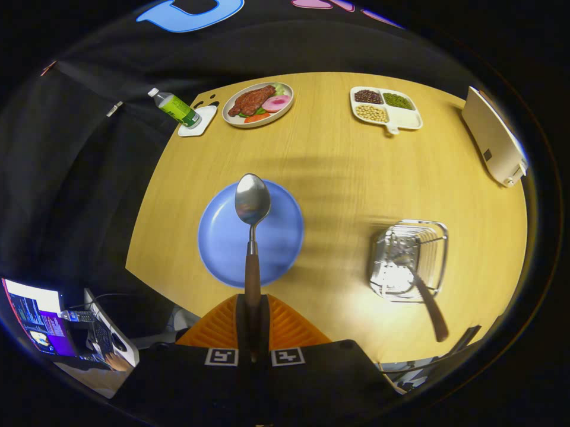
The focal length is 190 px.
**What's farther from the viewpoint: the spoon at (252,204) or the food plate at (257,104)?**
The food plate.

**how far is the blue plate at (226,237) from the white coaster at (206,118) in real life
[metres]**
Around 0.447 metres.

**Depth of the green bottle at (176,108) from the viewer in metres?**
Around 0.419 metres.

